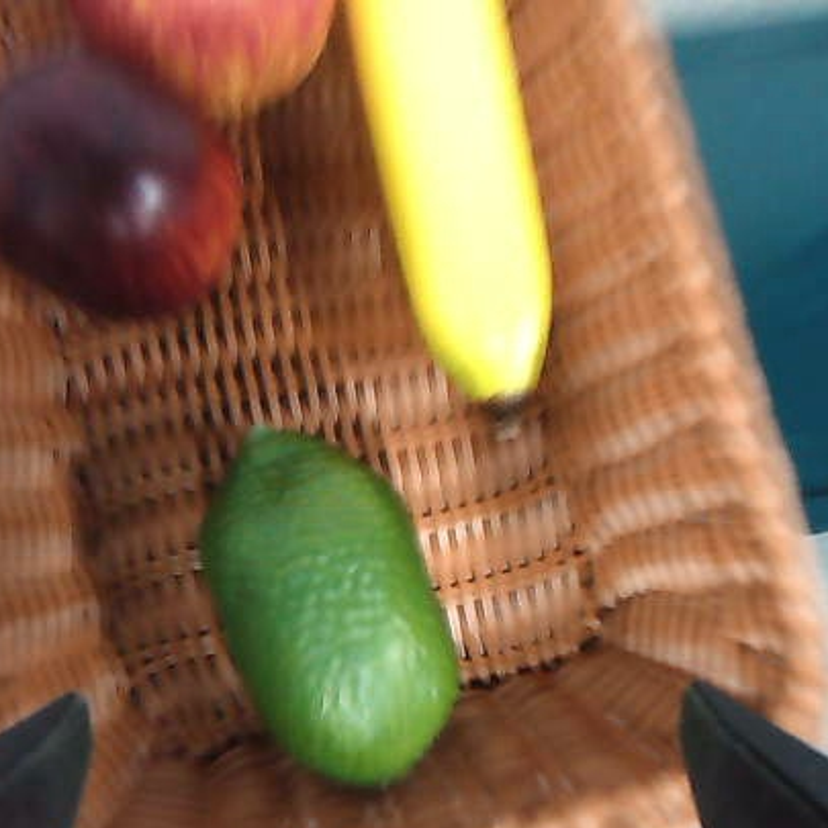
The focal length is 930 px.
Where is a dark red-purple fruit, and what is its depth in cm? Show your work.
Position in the image: (103, 180)
Edges: (45, 285), (163, 86)
Apparent size = √((163 − 45)² + (285 − 86)²) = 231 px
Actual size ≈ 5.4 cm
Distance from the camera = focal length × actual size ÷ apparent size = 930 × 5.4 ÷ 231 = 21.7 cm
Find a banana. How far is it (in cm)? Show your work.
Position in the image: (452, 193)
Edges: (388, 209), (536, 181)
Apparent size = √((536 − 388)² + (209 − 181)²) = 151 px
Actual size ≈ 4.0 cm
Distance from the camera = focal length × actual size ÷ apparent size = 930 × 4.0 ÷ 151 = 24.6 cm
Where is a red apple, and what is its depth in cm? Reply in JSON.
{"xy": [211, 39], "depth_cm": 21.6}
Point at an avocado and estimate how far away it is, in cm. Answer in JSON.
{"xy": [328, 604], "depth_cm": 20.3}
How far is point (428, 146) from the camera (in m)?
0.238
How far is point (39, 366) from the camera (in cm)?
24.4
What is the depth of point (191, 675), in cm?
24.7
